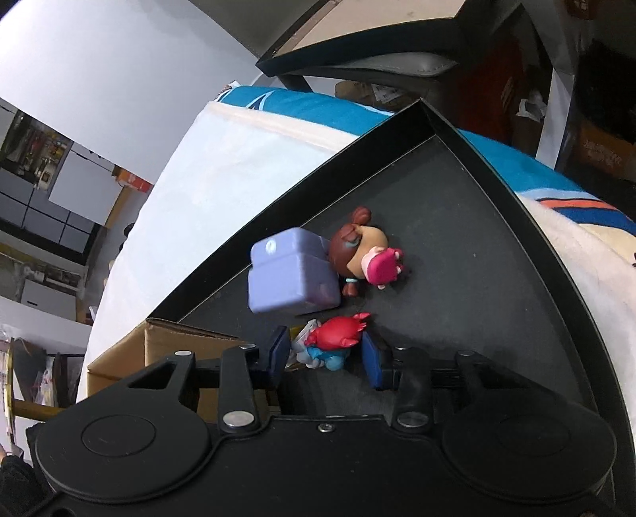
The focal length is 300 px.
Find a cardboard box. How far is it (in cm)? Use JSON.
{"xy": [153, 340], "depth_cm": 12.9}
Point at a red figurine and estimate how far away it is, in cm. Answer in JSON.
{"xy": [338, 333], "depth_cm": 12.6}
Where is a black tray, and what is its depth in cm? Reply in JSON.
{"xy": [487, 284], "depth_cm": 13.9}
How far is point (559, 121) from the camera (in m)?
0.311
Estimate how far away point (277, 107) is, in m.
0.304
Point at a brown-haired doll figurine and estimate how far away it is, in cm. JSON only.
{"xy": [361, 253], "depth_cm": 15.5}
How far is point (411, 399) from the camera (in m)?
0.064
